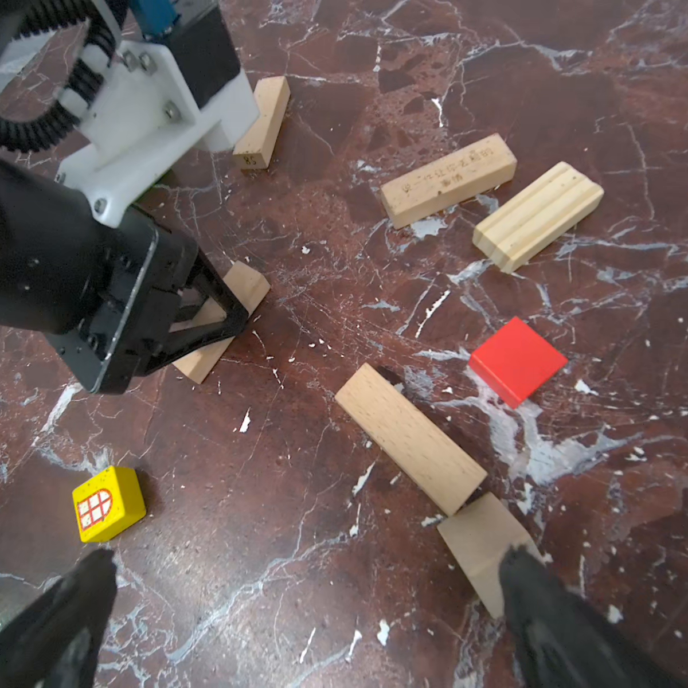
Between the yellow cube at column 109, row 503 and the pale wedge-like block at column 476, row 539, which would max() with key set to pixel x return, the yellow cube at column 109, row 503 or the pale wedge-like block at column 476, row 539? The pale wedge-like block.
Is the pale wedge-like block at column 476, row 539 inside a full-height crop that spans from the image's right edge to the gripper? Yes.
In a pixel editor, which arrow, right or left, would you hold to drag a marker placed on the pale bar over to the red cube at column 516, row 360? Right.
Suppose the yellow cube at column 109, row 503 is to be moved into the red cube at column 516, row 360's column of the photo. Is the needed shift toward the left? No.
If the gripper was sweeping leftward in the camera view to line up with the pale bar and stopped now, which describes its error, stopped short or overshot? Overshot.
